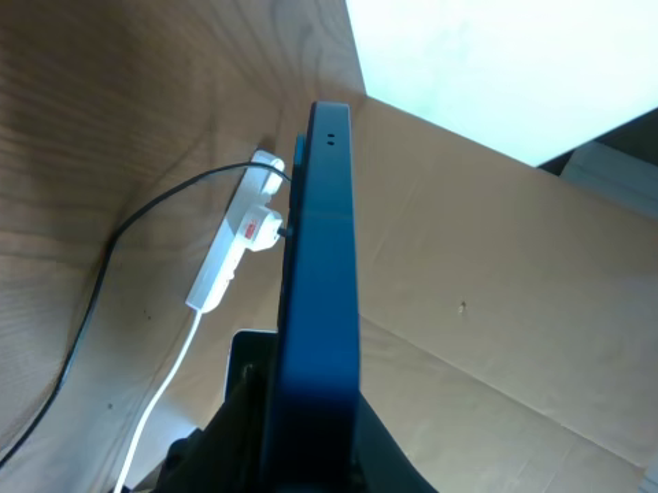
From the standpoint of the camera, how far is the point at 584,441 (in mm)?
845

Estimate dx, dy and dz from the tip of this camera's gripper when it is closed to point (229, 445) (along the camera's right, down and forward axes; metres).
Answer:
(-0.008, -0.004, -0.029)

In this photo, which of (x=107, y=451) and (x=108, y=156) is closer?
(x=108, y=156)

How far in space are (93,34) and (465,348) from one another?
82.7cm

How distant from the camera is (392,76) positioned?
748 millimetres

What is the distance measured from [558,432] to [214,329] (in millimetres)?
666

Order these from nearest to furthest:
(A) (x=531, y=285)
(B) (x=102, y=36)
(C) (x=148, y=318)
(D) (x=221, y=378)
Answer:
(B) (x=102, y=36), (C) (x=148, y=318), (A) (x=531, y=285), (D) (x=221, y=378)

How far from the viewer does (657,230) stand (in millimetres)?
815

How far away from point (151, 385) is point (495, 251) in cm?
65.1

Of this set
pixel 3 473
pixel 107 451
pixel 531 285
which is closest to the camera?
pixel 3 473

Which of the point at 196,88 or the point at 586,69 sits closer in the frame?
the point at 196,88

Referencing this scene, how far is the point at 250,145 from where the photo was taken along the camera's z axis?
0.49 m

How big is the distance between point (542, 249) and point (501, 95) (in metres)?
0.35

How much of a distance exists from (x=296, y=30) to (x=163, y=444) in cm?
69.1

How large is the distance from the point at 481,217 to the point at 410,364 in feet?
1.06

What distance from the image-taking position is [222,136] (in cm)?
41.4

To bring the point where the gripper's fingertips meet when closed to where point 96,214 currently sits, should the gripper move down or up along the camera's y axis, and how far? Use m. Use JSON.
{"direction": "up", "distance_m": 0.056}

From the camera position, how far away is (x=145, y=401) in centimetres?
56.8

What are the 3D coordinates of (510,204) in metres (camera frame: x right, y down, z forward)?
(0.342, -0.079, 0.864)

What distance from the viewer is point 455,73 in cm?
62.7

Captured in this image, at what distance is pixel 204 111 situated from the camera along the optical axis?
1.190 ft

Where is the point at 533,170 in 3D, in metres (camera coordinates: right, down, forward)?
(0.381, -0.142, 0.855)

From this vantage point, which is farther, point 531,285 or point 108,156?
point 531,285

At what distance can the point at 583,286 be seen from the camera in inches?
33.08

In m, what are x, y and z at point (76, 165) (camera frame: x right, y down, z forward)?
(-0.150, -0.048, 0.253)

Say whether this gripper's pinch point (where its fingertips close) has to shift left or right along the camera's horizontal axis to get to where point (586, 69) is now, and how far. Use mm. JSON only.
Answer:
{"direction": "right", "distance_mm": 274}

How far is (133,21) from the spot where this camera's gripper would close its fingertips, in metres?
0.24
